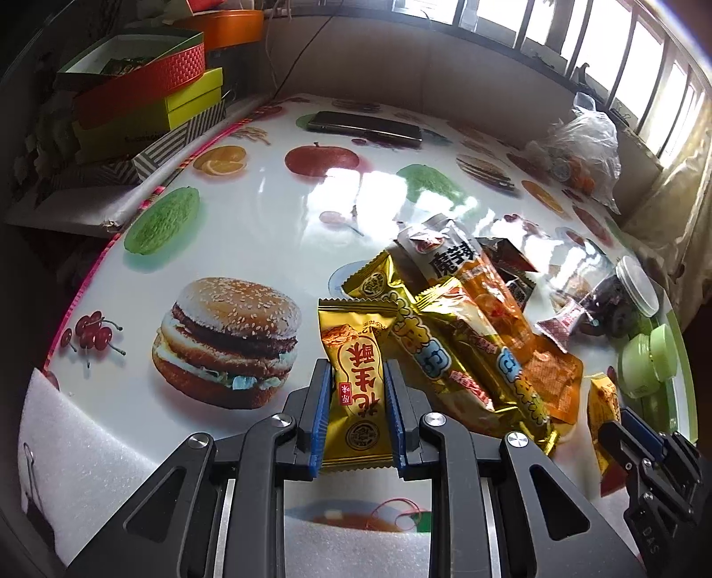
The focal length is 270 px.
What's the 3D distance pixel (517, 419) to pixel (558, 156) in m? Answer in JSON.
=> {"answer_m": 0.495}
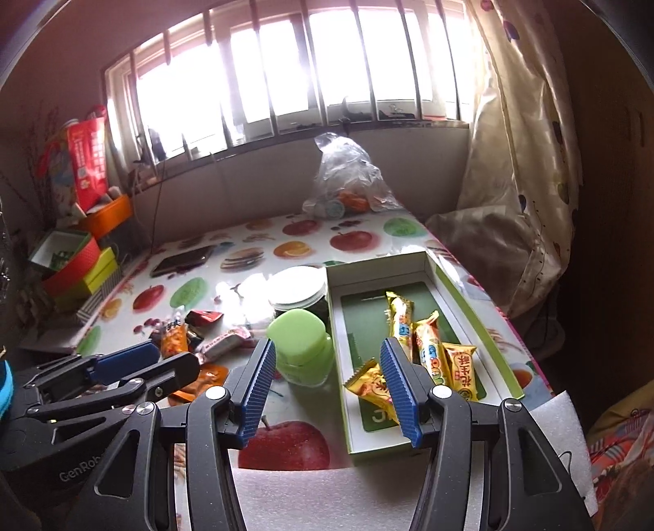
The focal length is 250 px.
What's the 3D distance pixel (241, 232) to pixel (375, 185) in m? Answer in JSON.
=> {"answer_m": 0.347}
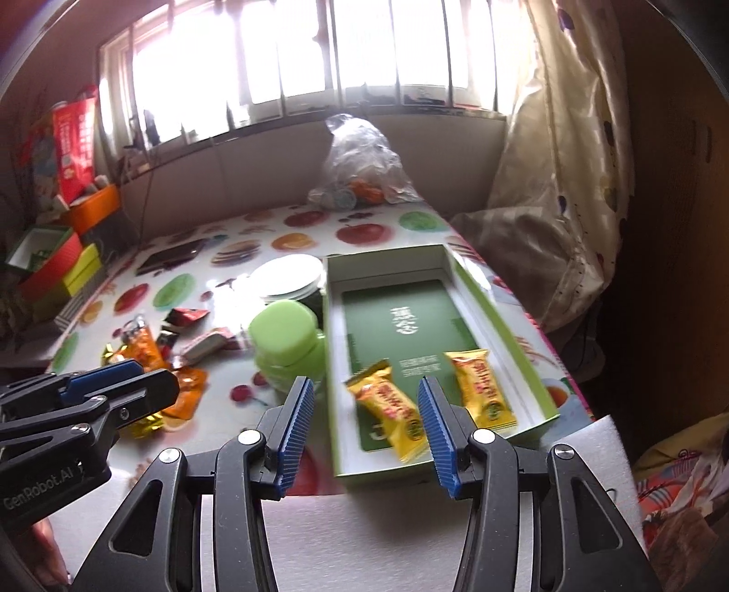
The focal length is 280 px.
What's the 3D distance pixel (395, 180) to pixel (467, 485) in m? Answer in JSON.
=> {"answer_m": 0.509}
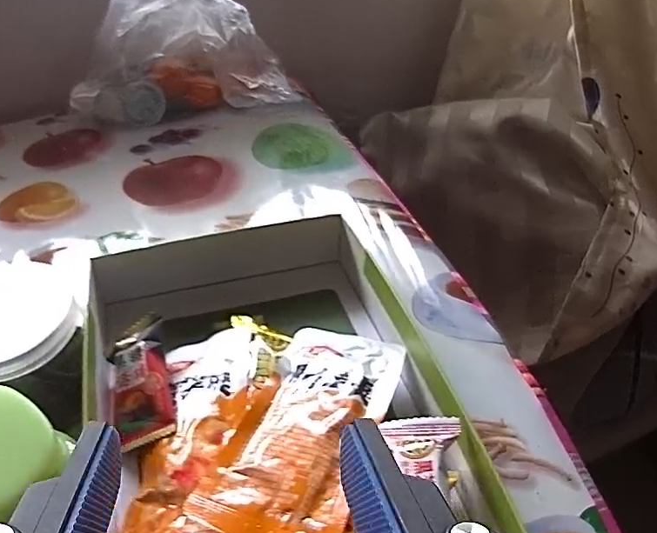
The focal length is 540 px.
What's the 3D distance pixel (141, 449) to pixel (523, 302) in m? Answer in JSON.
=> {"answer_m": 0.469}
